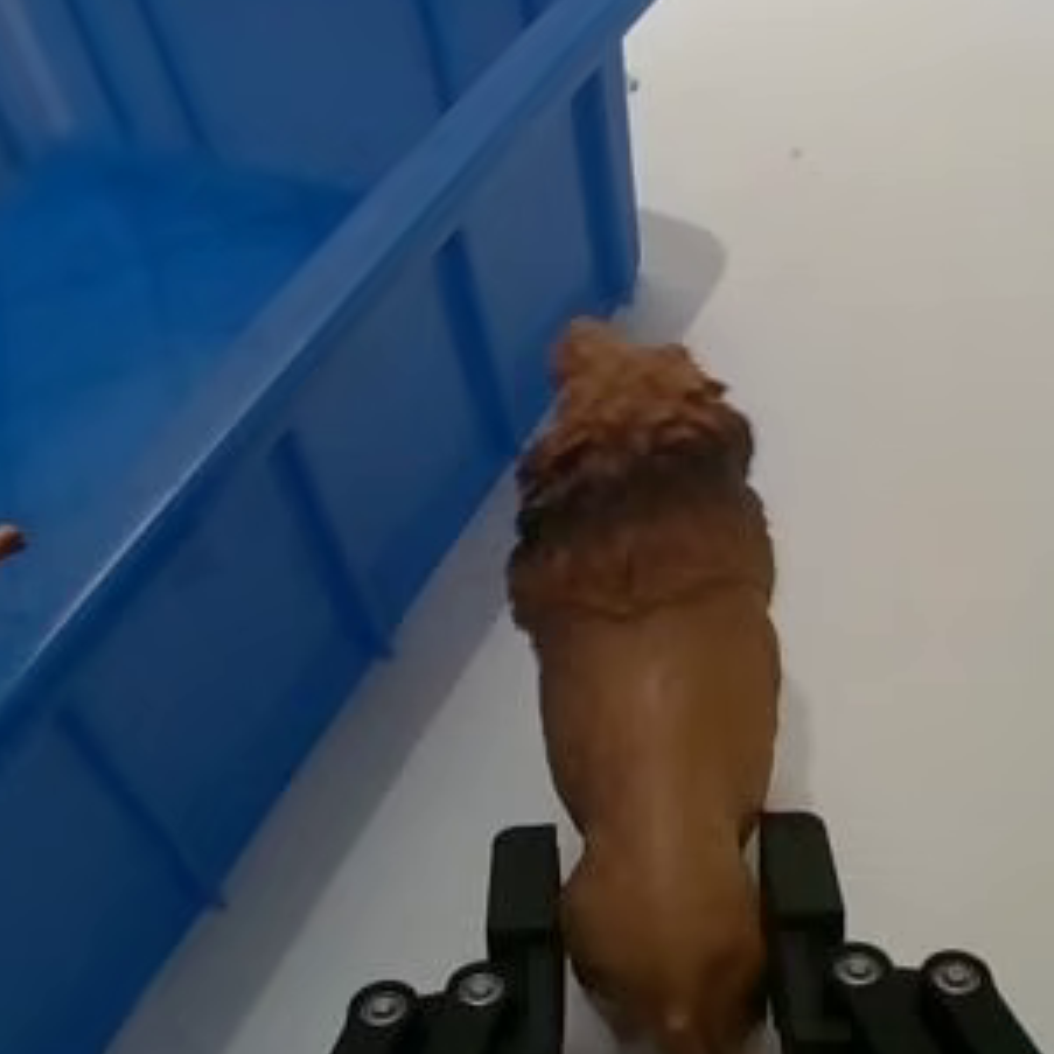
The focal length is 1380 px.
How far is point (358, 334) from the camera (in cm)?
18.4
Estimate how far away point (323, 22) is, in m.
0.278
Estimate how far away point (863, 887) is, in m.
0.198
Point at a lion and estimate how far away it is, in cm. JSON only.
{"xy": [646, 670], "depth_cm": 16.2}
